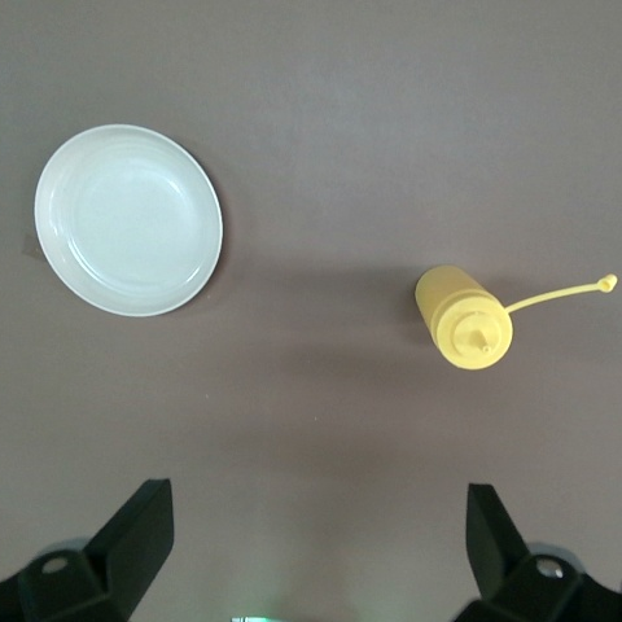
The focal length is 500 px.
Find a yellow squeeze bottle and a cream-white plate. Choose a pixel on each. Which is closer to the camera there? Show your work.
Yellow squeeze bottle: at (467, 320), depth ≈ 39.6 cm
Cream-white plate: at (127, 213), depth ≈ 54.1 cm
Compare the depths: 39.6 < 54.1
Closer: yellow squeeze bottle
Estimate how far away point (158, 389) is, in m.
0.60
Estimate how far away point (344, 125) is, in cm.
52.3
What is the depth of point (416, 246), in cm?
55.2
